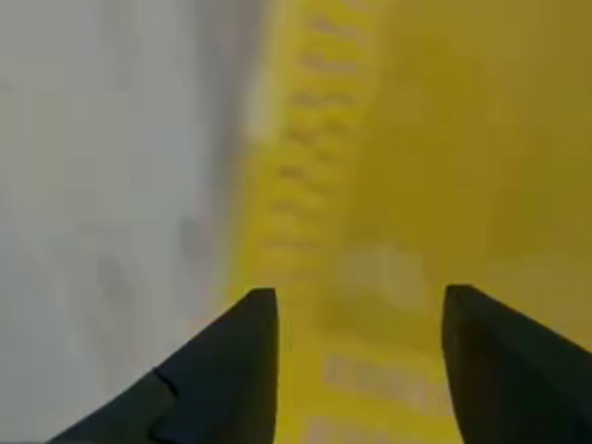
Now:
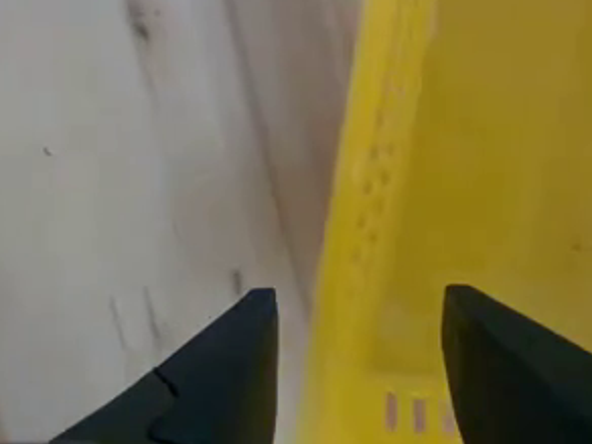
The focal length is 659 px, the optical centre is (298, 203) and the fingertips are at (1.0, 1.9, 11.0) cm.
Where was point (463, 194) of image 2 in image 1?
[419, 152]
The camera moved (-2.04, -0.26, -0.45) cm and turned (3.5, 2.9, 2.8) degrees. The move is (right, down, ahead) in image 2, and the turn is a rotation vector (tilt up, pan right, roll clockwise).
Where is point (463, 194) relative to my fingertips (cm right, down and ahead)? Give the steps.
Match in image 1: (419, 152)
Lens distortion: small
With the camera's turn undone = (419, 152) rotated by (-3.5, -2.9, -2.8) degrees = (383, 188)
Shift in x = 383 - 463 = -80 px
Pixels from centre = 383 - 298 = 85 px
Depth = (focal length * move right - pixels from centre * move ahead) / shift = (659 * (-2.04) - 85 * (-0.45)) / (-80) = (-1344.36 - (-38.25)) / (-80) = -1306.11 / (-80) = 16.3 cm
Right of the camera = (x - centre x) * depth / focal length = (463 - 298) * 16.3 / 659 = 4.1 cm
Down from the camera = (y - centre y) * depth / focal length = (194 - 203) * 16.3 / 659 = -0.2 cm
Offset = (right, down, depth) - fingertips = (4.1, -0.2, 16.3) - (1.0, 1.9, 11.0) = (3.1, -2.1, 5.3) cm
Between the fingers? no
